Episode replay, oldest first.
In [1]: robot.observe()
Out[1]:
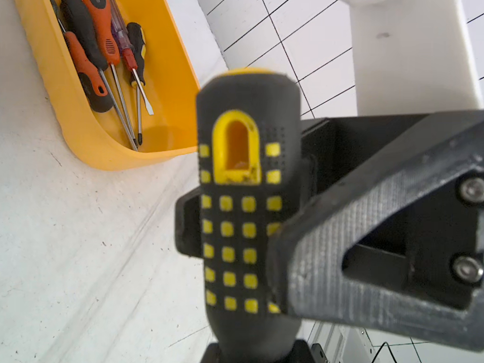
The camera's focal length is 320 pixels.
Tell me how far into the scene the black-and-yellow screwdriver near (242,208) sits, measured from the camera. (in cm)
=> around 7 cm
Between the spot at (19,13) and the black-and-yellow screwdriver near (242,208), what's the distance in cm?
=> around 36 cm
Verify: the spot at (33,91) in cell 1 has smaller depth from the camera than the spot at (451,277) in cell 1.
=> no
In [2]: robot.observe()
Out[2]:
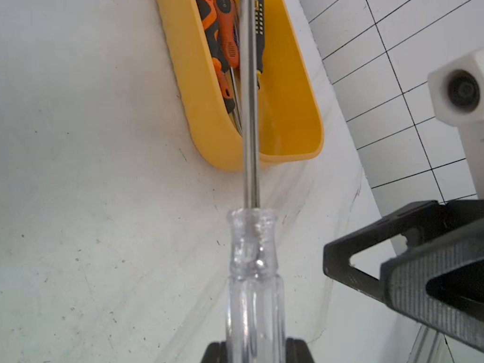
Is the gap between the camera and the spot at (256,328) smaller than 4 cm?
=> no
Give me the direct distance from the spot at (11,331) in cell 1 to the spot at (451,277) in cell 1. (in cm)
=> around 28 cm
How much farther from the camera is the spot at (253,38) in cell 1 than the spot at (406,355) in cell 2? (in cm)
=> 14 cm
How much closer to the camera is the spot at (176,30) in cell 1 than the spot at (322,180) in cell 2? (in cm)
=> 8 cm
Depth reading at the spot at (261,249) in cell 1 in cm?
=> around 7 cm
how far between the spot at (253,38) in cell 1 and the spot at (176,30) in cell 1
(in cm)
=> around 29 cm
